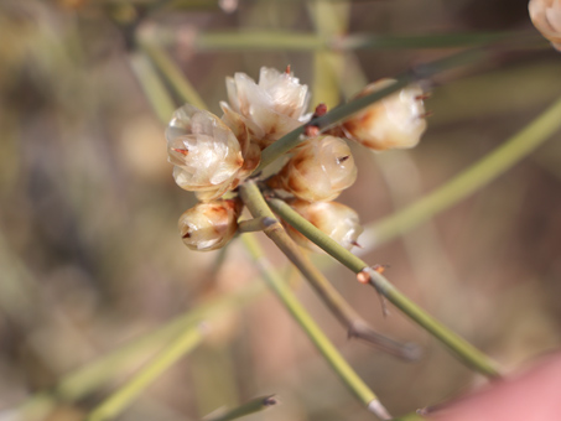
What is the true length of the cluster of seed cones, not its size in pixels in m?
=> 0.028
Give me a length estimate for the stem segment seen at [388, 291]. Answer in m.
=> 0.031
